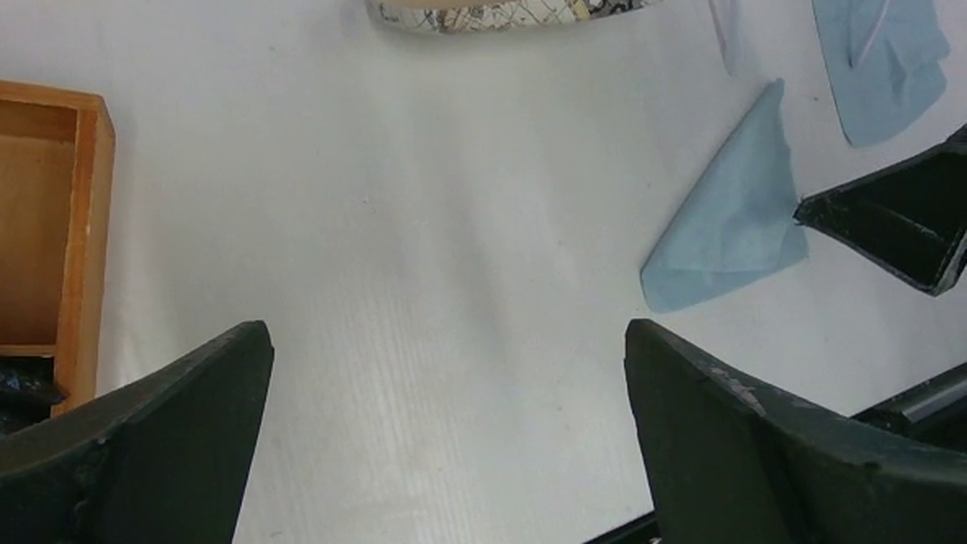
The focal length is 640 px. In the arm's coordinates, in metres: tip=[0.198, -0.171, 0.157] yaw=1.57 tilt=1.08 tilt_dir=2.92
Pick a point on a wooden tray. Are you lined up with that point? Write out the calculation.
Wooden tray: at (17, 156)
Where the gripper would land, going straight down: (320, 345)
Gap right in the image: about -0.120 m
Gap up in the image: about 0.072 m
Image right, in the arm's axes = (cos(yaw), sin(yaw)) = (cos(1.57), sin(1.57)) = (0.001, 1.000)
Image up, in the arm's axes = (-sin(yaw), cos(yaw)) = (-1.000, 0.001)
Move = gap right * image right + gap up * image up = -0.120 * (0.001, 1.000) + 0.072 * (-1.000, 0.001) = (-0.072, -0.120) m
New position = tip + move = (0.198, -0.171) + (-0.072, -0.120) = (0.126, -0.291) m
Length of the move = sqrt((-0.072)^2 + (-0.120)^2) = 0.140 m
Lined up (within 0.02 m)? 0.140 >= 0.02, so no
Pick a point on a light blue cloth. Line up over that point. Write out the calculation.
Light blue cloth: at (732, 236)
Where the gripper would land, going straight down: (320, 345)
Gap right in the image: about 0.245 m
Gap up in the image: about 0.063 m
Image right, in the arm's axes = (cos(yaw), sin(yaw)) = (cos(1.57), sin(1.57)) = (0.001, 1.000)
Image up, in the arm's axes = (-sin(yaw), cos(yaw)) = (-1.000, 0.001)
Move = gap right * image right + gap up * image up = 0.245 * (0.001, 1.000) + 0.063 * (-1.000, 0.001) = (-0.063, 0.245) m
New position = tip + move = (0.198, -0.171) + (-0.063, 0.245) = (0.135, 0.074) m
Length of the move = sqrt((-0.063)^2 + 0.245^2) = 0.253 m
Already lined up (within 0.02 m)? 0.253 >= 0.02, so no
